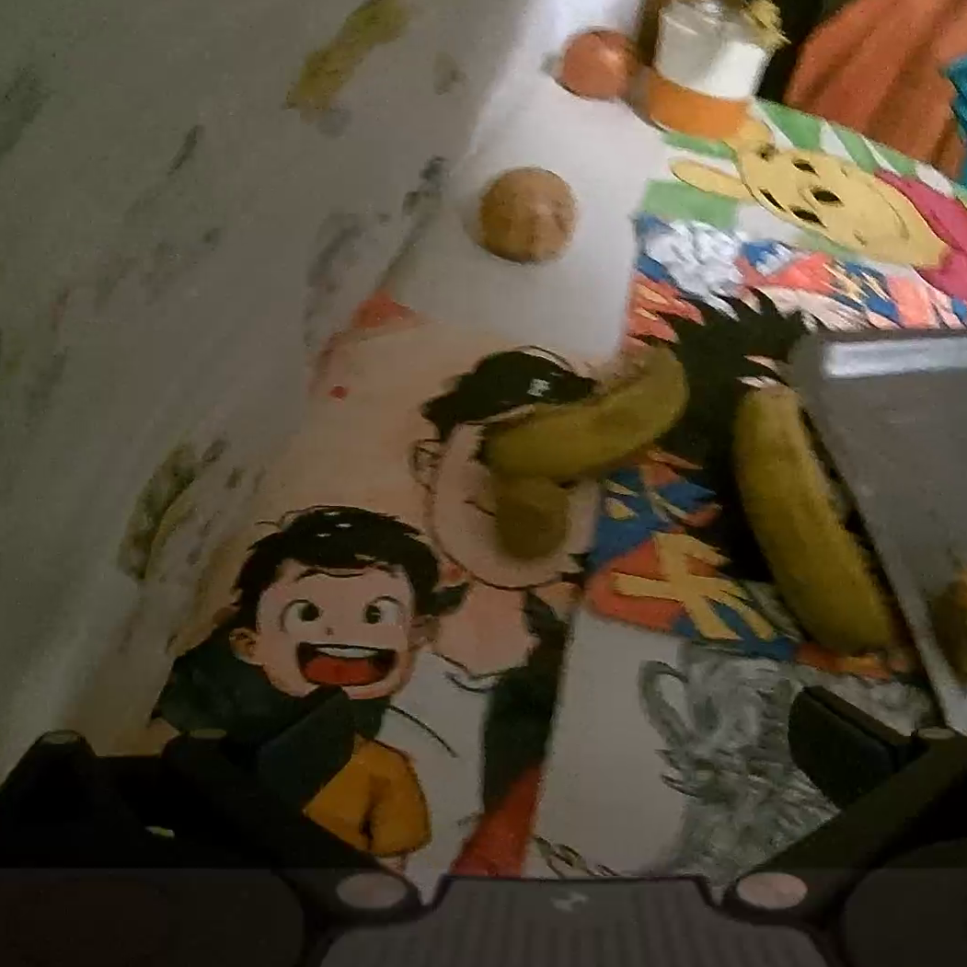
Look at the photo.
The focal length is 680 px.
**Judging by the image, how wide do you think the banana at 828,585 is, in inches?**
1.3 inches

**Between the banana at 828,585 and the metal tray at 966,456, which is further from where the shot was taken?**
the metal tray

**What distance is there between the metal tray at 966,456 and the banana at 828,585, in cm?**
15.7 centimetres

